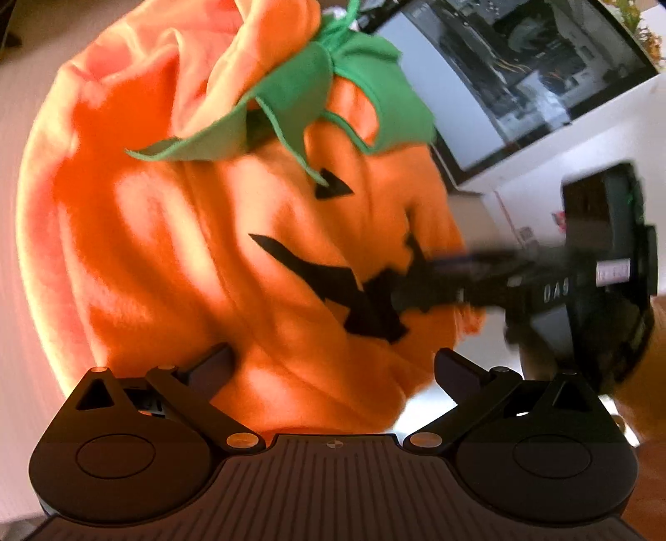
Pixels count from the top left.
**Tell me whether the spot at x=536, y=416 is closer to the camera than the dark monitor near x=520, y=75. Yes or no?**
Yes.

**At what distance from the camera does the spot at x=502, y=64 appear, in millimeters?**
342 mm.

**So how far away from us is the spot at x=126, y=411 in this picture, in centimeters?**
6.2 cm.

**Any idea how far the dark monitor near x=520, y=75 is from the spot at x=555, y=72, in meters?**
0.061 m.

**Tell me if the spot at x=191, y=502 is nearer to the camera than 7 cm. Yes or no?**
Yes.

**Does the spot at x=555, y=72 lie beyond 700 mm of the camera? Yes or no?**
No.

